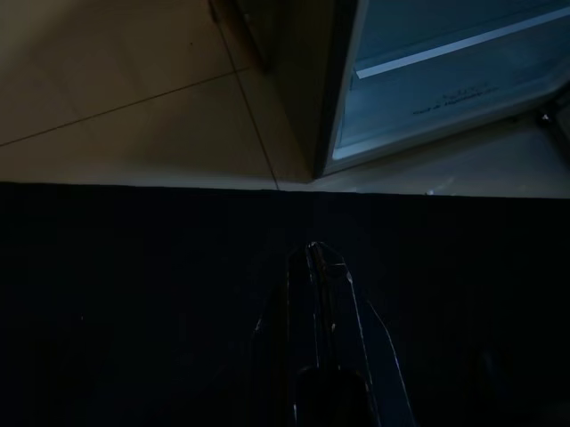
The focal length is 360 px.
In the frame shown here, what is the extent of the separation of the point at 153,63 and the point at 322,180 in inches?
18.99

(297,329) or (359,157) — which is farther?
(359,157)

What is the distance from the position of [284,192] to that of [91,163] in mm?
427

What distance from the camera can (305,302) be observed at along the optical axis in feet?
0.252

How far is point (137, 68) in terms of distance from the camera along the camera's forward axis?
2.681 ft

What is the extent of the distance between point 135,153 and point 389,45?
21.96 inches

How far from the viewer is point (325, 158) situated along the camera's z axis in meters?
0.597

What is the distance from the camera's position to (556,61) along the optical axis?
60.7 cm

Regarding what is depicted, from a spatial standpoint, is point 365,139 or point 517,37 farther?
point 365,139

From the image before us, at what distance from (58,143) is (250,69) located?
455 millimetres

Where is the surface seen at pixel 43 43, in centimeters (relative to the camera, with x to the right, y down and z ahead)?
(-57.3, -40.6, 84.3)

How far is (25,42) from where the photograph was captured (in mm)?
845

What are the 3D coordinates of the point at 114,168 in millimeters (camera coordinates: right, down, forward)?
(-362, -96, 759)

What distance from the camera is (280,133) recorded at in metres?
0.750

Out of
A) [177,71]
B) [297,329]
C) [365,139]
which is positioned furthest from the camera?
[177,71]

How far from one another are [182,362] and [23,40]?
838mm

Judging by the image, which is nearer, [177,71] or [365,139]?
[365,139]

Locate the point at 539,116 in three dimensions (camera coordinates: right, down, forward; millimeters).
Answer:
(526, -202, 730)

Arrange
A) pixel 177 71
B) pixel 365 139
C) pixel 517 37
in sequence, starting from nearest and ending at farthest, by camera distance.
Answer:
1. pixel 517 37
2. pixel 365 139
3. pixel 177 71

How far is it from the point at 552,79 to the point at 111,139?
2.888 feet

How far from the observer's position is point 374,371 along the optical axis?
0.064m

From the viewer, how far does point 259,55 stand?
763 mm

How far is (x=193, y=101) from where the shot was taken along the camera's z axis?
2.588 feet
